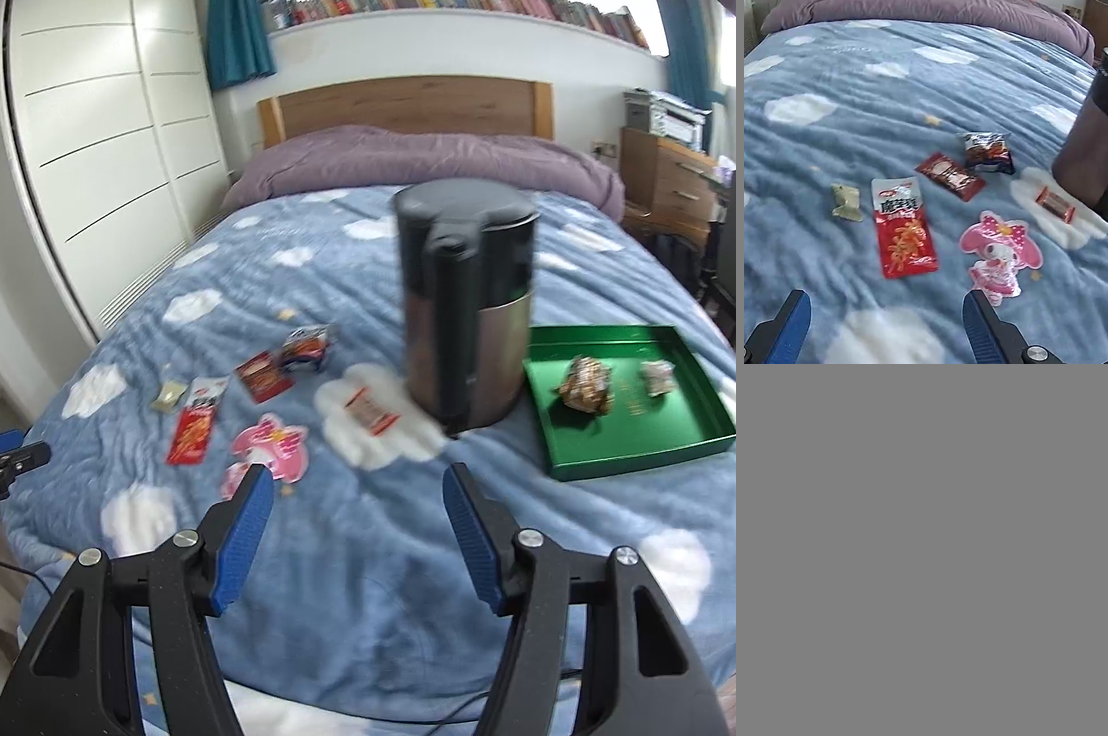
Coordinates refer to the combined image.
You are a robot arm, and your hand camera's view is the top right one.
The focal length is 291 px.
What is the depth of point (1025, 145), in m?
0.45
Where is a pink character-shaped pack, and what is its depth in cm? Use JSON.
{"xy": [995, 254], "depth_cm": 31.9}
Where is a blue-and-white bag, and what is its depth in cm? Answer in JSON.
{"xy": [987, 150], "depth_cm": 38.8}
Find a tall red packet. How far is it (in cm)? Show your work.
Position in the image: (904, 227)
Edge pixels: (876, 230), (926, 222)
Span in the image = √((926 − 876)² + (230 − 222)²) = 51 px
Actual span ≈ 6.2 cm
Distance from the camera = focal length × actual span ÷ span in the image = 291 × 6.2 ÷ 51 = 35.4 cm
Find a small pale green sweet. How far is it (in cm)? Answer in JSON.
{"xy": [846, 204], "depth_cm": 34.8}
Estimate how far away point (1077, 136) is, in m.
0.35
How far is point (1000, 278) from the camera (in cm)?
30.4
